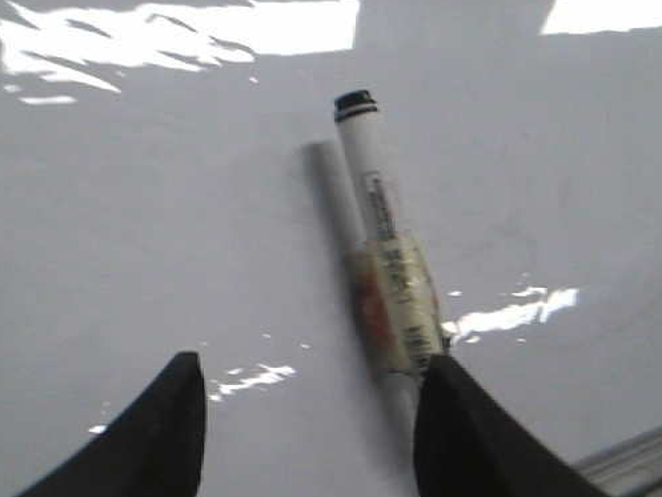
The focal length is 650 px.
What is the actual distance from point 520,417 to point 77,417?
154 millimetres

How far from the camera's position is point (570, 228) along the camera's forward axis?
0.897 ft

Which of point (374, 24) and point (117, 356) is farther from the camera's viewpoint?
point (374, 24)

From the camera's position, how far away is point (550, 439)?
252mm

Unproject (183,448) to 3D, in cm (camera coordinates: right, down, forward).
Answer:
(-2.2, 2.9, 9.8)

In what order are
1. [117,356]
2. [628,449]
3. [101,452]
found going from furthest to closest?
[628,449] → [117,356] → [101,452]

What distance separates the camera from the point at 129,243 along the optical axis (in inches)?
7.75

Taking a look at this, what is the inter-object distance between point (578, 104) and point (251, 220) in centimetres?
16.3

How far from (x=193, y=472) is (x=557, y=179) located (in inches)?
8.43

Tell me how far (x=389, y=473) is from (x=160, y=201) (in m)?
0.114

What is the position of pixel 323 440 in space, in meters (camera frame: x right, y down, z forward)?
(-0.003, 0.060, 0.211)

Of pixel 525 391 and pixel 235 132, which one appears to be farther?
pixel 525 391

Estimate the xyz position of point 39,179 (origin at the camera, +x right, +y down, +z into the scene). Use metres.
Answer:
(-0.085, -0.020, 0.189)

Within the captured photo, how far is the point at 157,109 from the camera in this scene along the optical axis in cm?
20.6

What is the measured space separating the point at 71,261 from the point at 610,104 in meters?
0.237

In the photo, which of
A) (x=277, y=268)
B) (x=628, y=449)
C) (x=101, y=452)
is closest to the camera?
(x=101, y=452)

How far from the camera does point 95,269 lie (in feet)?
0.630

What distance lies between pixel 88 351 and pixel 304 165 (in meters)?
0.090

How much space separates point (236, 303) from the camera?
0.678 ft

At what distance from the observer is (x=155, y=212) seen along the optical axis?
20.1 cm

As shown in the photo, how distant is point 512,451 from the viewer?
85mm

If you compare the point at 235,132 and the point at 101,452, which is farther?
the point at 235,132

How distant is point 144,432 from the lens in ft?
0.278
